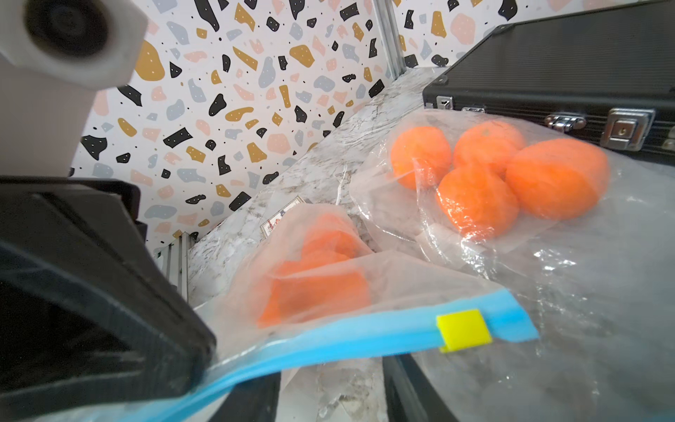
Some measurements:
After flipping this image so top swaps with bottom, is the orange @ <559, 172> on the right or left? right
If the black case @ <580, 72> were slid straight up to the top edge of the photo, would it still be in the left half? no
